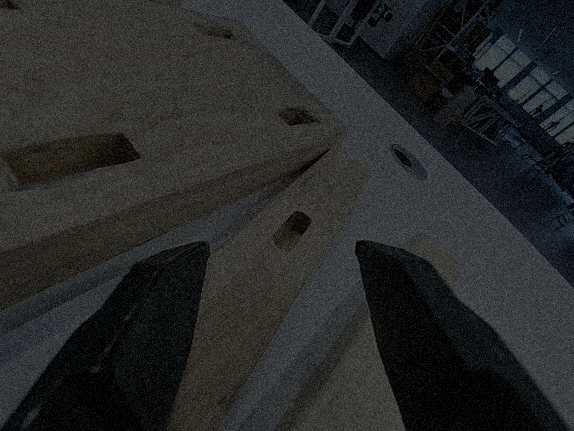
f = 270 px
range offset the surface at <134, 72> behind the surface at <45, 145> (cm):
3.8
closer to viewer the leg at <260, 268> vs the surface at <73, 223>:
surface at <73, 223>
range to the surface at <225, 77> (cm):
16.1
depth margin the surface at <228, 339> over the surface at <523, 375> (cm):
4.6
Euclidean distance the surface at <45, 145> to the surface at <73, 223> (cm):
3.1
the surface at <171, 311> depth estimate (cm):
7.4
